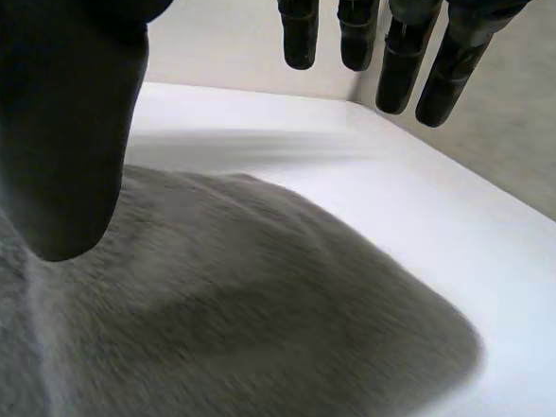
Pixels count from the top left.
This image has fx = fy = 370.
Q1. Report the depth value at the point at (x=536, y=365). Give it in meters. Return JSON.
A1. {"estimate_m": 0.281}

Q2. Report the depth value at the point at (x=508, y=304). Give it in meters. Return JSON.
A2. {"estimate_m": 0.337}

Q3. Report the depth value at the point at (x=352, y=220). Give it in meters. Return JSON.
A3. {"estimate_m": 0.386}

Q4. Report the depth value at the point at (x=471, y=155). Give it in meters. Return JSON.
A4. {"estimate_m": 0.641}

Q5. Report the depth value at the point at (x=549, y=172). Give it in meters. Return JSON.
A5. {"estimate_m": 0.544}

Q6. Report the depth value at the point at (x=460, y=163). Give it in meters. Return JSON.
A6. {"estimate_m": 0.657}

